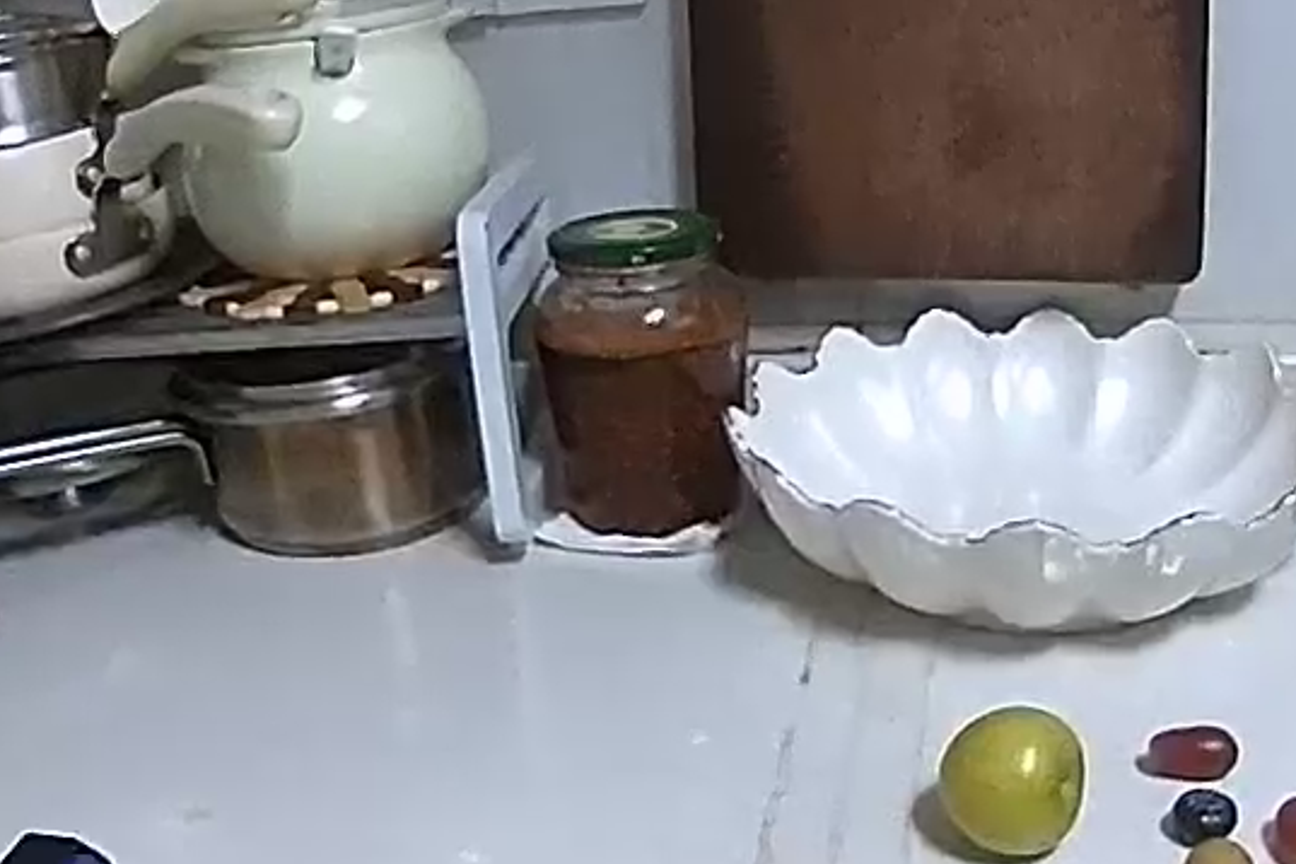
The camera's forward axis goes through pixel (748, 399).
<question>Estimate where the jar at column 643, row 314 is relative to the camera in 3D, returning x, y, z in centimetres with axes x right, y down, z forward.</question>
<answer>(-4.4, -5.0, 67.8)</answer>
